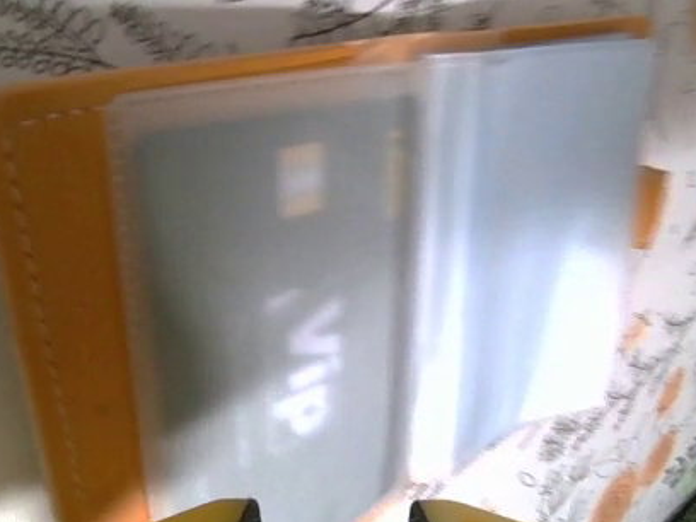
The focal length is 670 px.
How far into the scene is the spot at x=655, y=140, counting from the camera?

Around 205 millimetres.

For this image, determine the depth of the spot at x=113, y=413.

Maybe 96 millimetres.

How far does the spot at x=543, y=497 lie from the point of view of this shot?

Depth: 228 millimetres.

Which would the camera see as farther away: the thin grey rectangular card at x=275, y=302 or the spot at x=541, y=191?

My answer is the spot at x=541, y=191.

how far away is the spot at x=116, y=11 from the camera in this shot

Looks like 86 millimetres.

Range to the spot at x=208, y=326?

Maybe 100 millimetres.

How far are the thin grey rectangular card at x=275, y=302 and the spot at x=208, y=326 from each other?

Estimated: 12 millimetres.

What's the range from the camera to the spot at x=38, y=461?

96 millimetres or so.

